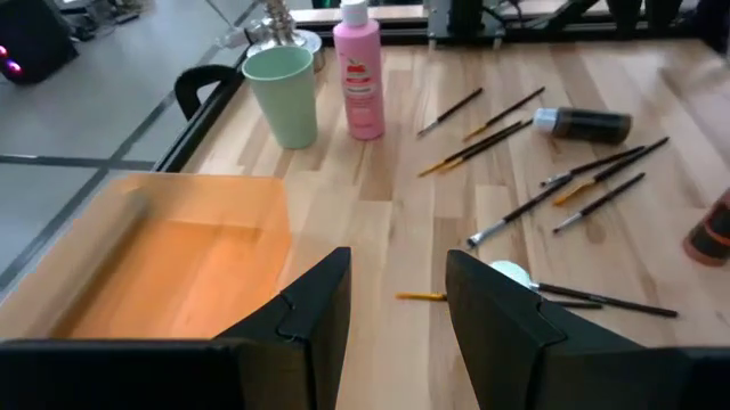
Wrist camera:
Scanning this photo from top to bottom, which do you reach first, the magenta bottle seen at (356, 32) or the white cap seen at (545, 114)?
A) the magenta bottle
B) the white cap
A) the magenta bottle
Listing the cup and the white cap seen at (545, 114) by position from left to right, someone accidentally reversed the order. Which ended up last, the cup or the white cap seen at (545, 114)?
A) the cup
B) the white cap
A) the cup
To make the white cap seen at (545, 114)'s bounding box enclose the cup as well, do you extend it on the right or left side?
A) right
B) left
B) left
